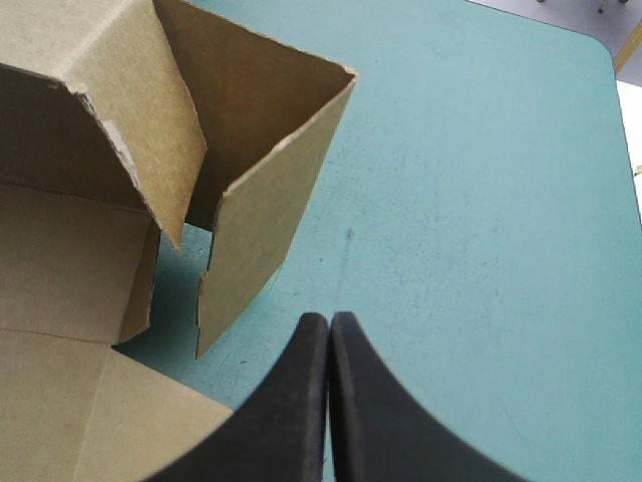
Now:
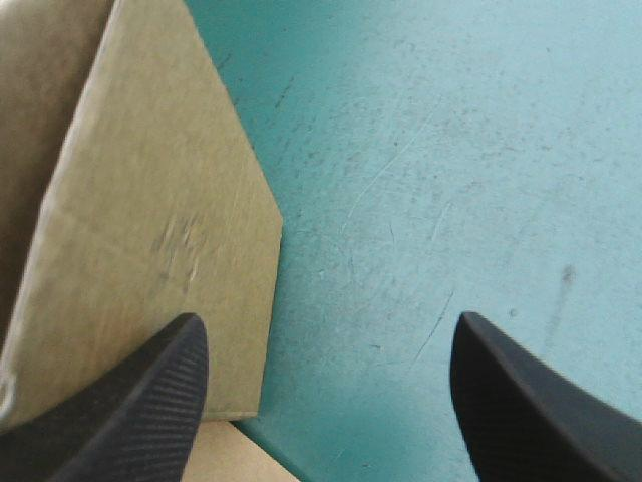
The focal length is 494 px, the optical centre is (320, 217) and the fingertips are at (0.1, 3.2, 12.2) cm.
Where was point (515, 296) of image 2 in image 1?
[321, 250]
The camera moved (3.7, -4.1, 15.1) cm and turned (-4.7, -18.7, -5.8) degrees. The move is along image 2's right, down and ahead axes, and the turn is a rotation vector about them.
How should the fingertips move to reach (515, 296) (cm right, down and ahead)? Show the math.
In image 1: (321, 250)
Lens distortion: small
Without the rotation = (321, 250) rotated by (4.7, 18.7, 5.8) degrees = (486, 218)
Disparity in y = 218 - 296 = -78 px
Pixels from centre = 218 - 217 = 1 px
Depth = (focal length * move down - pixels from centre * move ahead) / disparity = (494 * (-4.1) - 1 * 15.1) / (-78) = (-2025.4 - 15.1) / (-78) = -2040.5 / (-78) = 26.2 cm
Right of the camera = (x - centre x) * depth / focal length = (515 - 320) * 26.2 / 494 = 10.3 cm
Down from the camera = (y - centre y) * depth / focal length = (296 - 217) * 26.2 / 494 = 4.2 cm
Offset = (right, down, depth) - fingertips = (10.3, 4.2, 26.2) - (0.1, 3.2, 12.2) = (10.2, 1.0, 14.0) cm
Would the fingertips close on that exact spot? no
